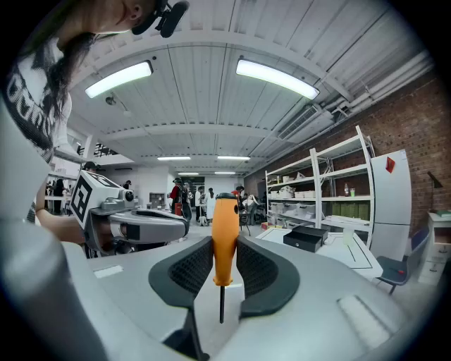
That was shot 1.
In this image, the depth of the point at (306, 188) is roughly 2.62 meters.
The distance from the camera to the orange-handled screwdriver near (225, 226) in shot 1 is 0.10 meters.
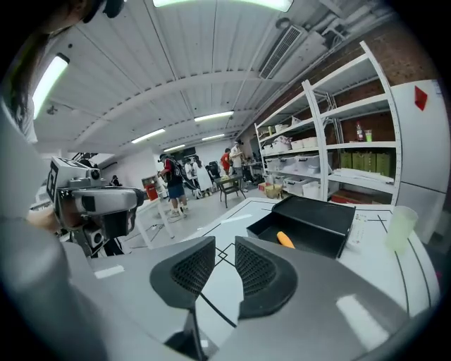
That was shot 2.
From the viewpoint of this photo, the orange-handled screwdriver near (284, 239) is 0.26 meters away.
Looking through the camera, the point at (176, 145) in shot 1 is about 3.57 meters away.
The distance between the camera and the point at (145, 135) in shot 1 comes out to 2.42 meters.
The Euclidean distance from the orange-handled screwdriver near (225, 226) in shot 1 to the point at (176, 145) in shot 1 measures 4.14 meters.
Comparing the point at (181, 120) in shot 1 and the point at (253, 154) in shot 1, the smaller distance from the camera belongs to the point at (181, 120) in shot 1.
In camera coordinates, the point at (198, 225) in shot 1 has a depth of 3.84 meters.
